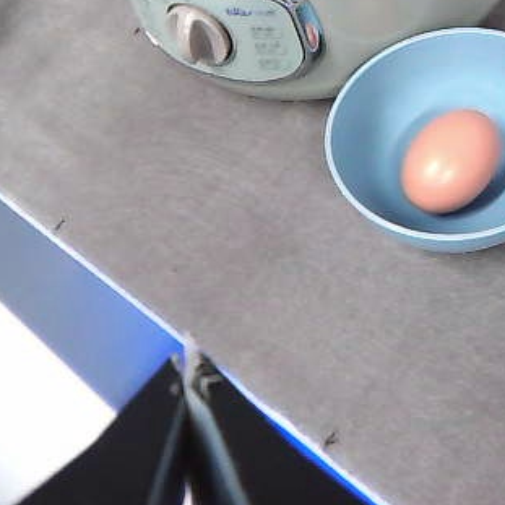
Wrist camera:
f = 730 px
the egg aperture needed ... 5.5 cm
the egg depth (from camera) ... 36.4 cm
